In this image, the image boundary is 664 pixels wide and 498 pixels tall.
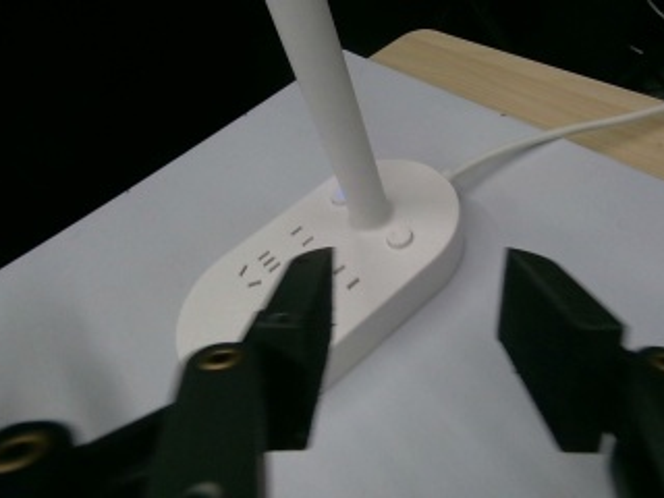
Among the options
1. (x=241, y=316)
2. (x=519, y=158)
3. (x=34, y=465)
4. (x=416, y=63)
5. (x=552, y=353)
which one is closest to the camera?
(x=34, y=465)

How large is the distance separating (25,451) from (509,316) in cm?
8.7

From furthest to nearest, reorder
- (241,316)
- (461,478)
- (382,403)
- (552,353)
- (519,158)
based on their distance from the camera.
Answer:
(519,158)
(241,316)
(382,403)
(461,478)
(552,353)

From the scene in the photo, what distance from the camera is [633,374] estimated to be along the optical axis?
0.200ft

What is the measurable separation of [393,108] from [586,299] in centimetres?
33.1

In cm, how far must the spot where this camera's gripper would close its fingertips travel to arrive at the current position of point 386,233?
14.4

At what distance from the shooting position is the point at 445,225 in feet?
0.804

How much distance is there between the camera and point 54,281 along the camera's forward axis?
368mm

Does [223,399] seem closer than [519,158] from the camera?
Yes

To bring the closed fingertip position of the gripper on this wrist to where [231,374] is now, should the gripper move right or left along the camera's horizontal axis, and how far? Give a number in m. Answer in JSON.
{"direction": "left", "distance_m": 0.033}

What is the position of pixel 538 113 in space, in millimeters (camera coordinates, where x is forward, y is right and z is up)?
(357, 170, 112)

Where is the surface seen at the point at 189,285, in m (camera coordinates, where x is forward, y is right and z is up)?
(0.320, -0.097, -0.025)

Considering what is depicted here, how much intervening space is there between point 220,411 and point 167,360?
0.247 meters

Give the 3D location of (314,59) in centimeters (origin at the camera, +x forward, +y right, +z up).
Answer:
(18.3, -0.7, 7.7)

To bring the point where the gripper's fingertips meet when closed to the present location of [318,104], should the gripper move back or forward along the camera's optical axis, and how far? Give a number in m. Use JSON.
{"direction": "forward", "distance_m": 0.087}

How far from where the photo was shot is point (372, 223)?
25.3 cm

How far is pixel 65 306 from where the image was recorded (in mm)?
346

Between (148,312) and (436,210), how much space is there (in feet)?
0.669

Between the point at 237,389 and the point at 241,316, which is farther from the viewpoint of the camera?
the point at 241,316

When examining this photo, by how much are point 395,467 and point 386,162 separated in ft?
0.590

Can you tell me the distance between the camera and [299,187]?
1.148ft

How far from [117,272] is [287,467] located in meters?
0.210

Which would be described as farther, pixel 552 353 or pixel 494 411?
pixel 494 411

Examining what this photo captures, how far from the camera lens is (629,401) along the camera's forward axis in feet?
0.196

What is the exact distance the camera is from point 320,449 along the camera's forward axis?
0.726 ft

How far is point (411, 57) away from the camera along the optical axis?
467 mm

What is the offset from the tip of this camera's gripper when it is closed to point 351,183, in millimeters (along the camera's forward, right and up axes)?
(121, -9, 40)
